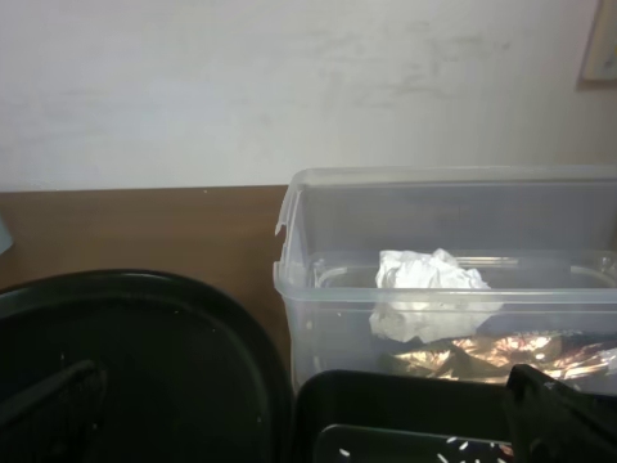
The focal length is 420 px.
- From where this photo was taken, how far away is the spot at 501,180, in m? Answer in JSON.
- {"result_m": 0.382}
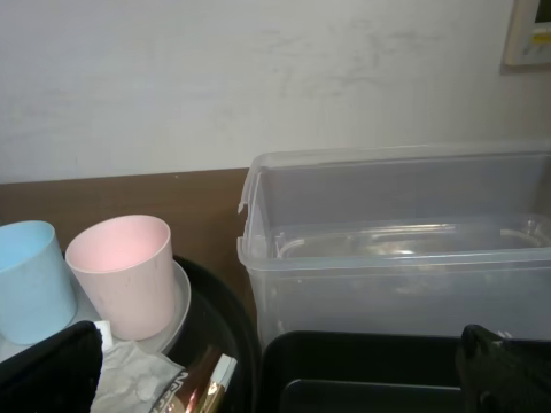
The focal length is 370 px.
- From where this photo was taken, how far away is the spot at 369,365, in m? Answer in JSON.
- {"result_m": 0.259}
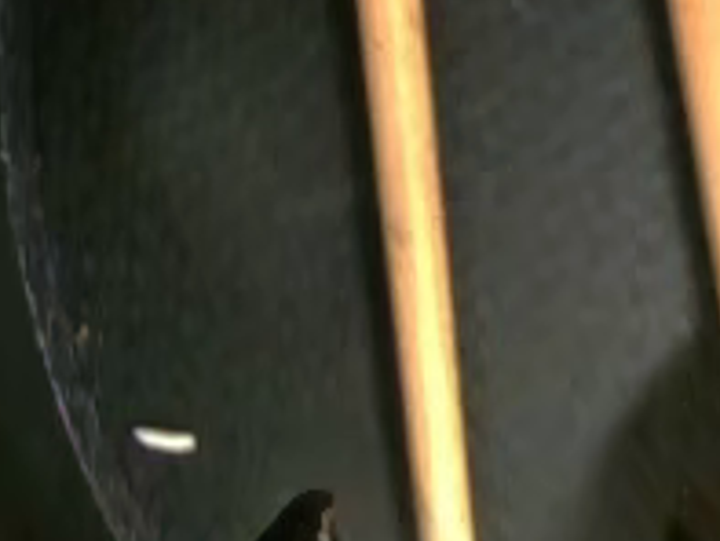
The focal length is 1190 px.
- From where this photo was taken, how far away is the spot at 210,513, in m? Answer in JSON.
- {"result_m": 0.176}
